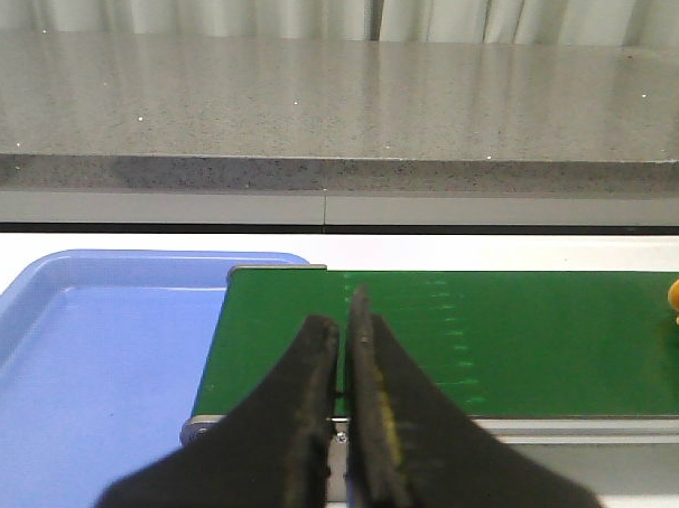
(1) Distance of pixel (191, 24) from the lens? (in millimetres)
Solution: I'd say 1097 millimetres.
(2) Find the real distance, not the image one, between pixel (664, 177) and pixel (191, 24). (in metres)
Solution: It comes to 0.910 metres.
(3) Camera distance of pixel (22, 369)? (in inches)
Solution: I'd estimate 17.4 inches.
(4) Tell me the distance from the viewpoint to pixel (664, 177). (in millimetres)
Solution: Roughly 589 millimetres from the viewpoint.
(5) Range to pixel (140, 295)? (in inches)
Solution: It's about 20.6 inches away.
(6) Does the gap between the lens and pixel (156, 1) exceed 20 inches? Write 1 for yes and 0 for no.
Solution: 1
